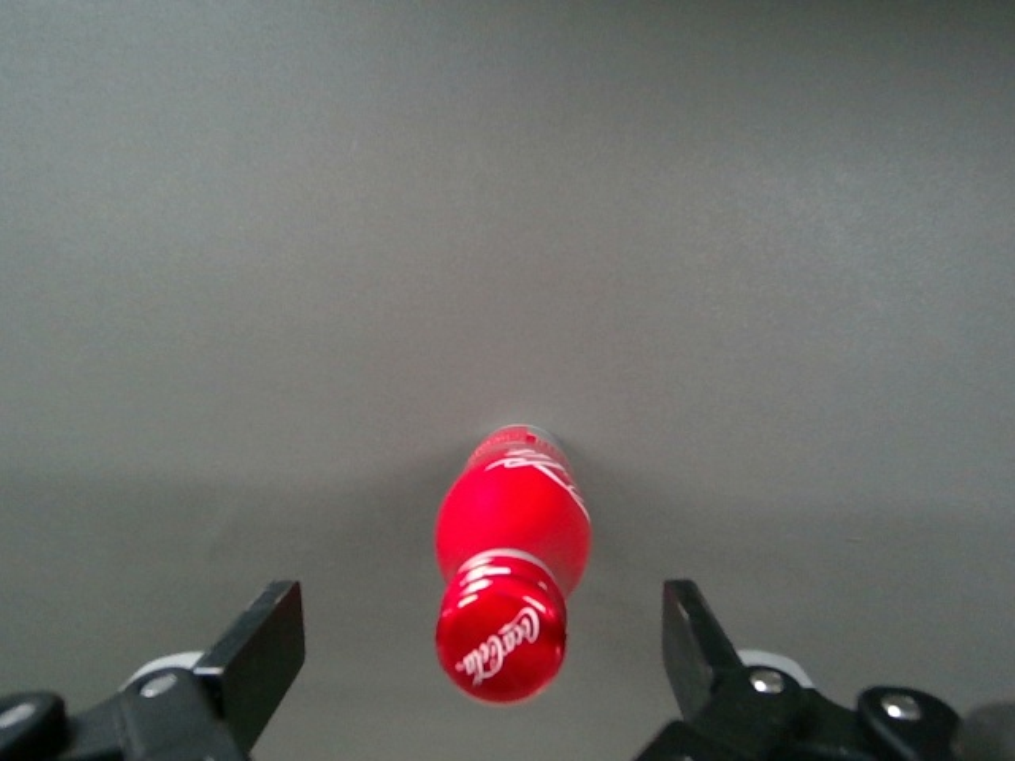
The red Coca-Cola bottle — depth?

The depth is 169 mm.

